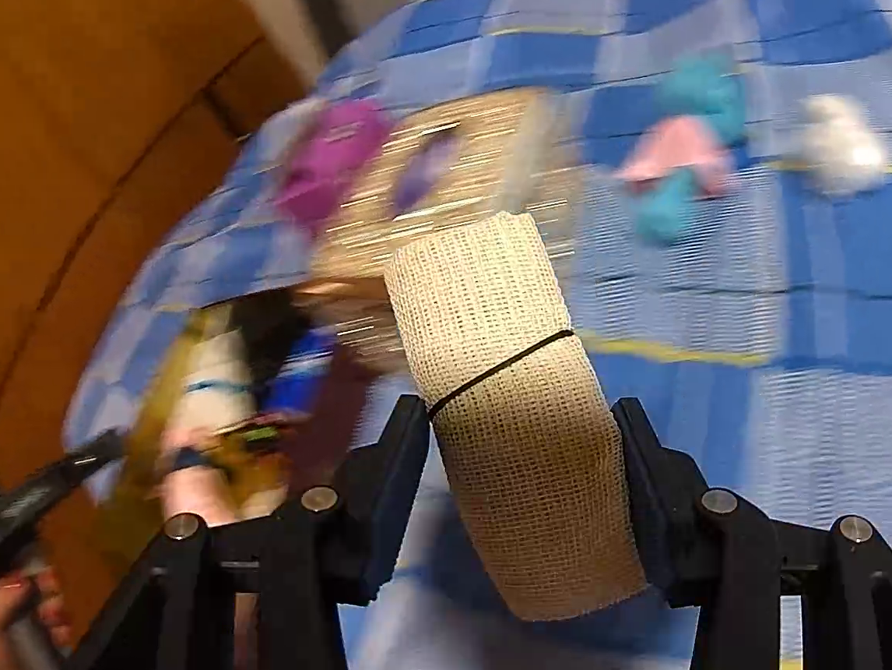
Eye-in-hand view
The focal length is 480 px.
Where in the image do you see a beige bandage roll, and how far from the camera (in metres)?

column 514, row 400, 0.113 meters

